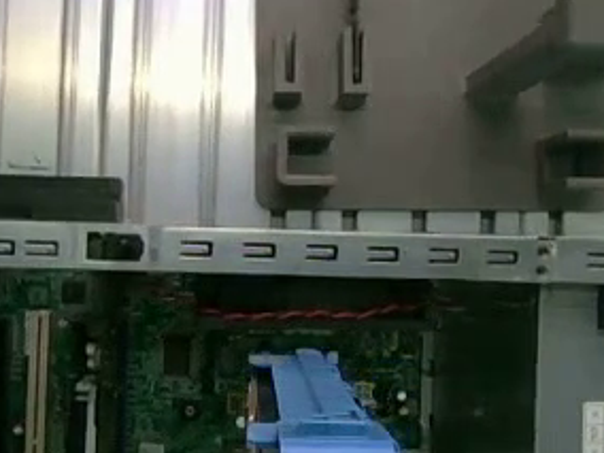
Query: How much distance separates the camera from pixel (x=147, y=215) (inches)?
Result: Approximately 18.3 in.
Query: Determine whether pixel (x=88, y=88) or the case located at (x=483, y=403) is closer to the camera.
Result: The case located at (x=483, y=403) is nearer the lens.
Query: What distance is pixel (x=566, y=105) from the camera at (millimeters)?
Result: That's 485 mm.
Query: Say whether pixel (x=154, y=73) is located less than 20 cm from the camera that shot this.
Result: no
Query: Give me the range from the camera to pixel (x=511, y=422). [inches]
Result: The depth is 13.6 in.
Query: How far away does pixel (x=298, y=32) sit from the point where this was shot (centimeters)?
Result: I'd say 47.1 cm.
